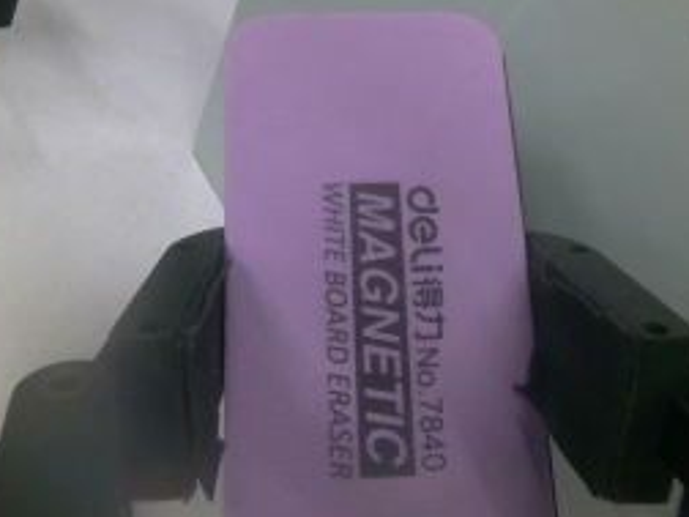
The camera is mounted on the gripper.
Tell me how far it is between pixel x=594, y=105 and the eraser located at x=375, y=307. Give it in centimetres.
7 centimeters
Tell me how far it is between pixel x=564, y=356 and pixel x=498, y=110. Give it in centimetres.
4 centimeters
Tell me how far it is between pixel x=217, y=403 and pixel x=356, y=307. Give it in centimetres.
2 centimeters
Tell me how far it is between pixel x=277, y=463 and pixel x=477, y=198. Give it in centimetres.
4 centimeters
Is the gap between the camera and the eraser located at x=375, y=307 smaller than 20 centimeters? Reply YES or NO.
YES
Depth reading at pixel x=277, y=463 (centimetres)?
8 centimeters
